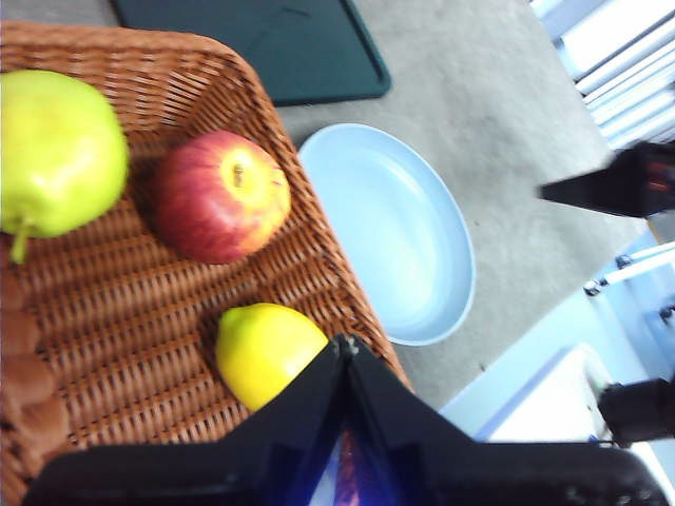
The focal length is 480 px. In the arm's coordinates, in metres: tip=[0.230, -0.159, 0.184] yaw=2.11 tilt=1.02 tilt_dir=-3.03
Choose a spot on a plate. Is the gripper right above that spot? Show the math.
Plate: at (390, 228)
Spot straight below the gripper: (165, 439)
Error right in the image ≈ 0.167 m
Error up in the image ≈ 0.198 m
Image right, in the arm's axes = (cos(yaw), sin(yaw)) = (cos(2.11), sin(2.11)) = (-0.513, 0.858)
Image up, in the arm's axes = (-sin(yaw), cos(yaw)) = (-0.858, -0.513)
Move = error right × image right + error up × image up = 0.167 × (-0.513, 0.858) + 0.198 × (-0.858, -0.513) = (-0.256, 0.042) m
New position = tip + move = (0.230, -0.159) + (-0.256, 0.042) = (-0.026, -0.117) m
Length of the move = √((-0.256)² + 0.042²) = 0.259 m
Lined up (within 0.02 m)? 0.259 ≥ 0.02, so no
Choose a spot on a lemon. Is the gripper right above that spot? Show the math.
Lemon: at (266, 351)
Spot straight below the gripper: (165, 439)
Error right in the image ≈ 0.029 m
Error up in the image ≈ 0.039 m
Image right, in the arm's axes = (cos(yaw), sin(yaw)) = (cos(2.11), sin(2.11)) = (-0.513, 0.858)
Image up, in the arm's axes = (-sin(yaw), cos(yaw)) = (-0.858, -0.513)
Move = error right × image right + error up × image up = 0.029 × (-0.513, 0.858) + 0.039 × (-0.858, -0.513) = (-0.048, 0.005) m
New position = tip + move = (0.230, -0.159) + (-0.048, 0.005) = (0.182, -0.154) m
Length of the move = √((-0.048)² + 0.005²) = 0.048 m
Lined up (within 0.02 m)? 0.048 ≥ 0.02, so no
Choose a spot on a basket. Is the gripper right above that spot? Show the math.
Basket: at (138, 315)
Spot straight below the gripper: (165, 439)
Error right in the image ≈ -0.029 m
Error up in the image ≈ 0.063 m
Image right, in the arm's axes = (cos(yaw), sin(yaw)) = (cos(2.11), sin(2.11)) = (-0.513, 0.858)
Image up, in the arm's axes = (-sin(yaw), cos(yaw)) = (-0.858, -0.513)
Move = error right × image right + error up × image up = -0.029 × (-0.513, 0.858) + 0.063 × (-0.858, -0.513) = (-0.039, -0.057) m
New position = tip + move = (0.230, -0.159) + (-0.039, -0.057) = (0.191, -0.216) m
Length of the move = √((-0.039)² + (-0.057)²) = 0.069 m
Lined up (within 0.02 m)? 0.069 ≥ 0.02, so no
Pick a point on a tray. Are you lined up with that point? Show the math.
Tray: at (253, 47)
Spot straight below the gripper: (165, 439)
Error right in the image ≈ 0.012 m
Error up in the image ≈ 0.317 m
Image right, in the arm's axes = (cos(yaw), sin(yaw)) = (cos(2.11), sin(2.11)) = (-0.513, 0.858)
Image up, in the arm's axes = (-sin(yaw), cos(yaw)) = (-0.858, -0.513)
Move = error right × image right + error up × image up = 0.012 × (-0.513, 0.858) + 0.317 × (-0.858, -0.513) = (-0.278, -0.152) m
New position = tip + move = (0.230, -0.159) + (-0.278, -0.152) = (-0.048, -0.311) m
Length of the move = √((-0.278)² + (-0.152)²) = 0.317 m
Lined up (within 0.02 m)? 0.317 ≥ 0.02, so no
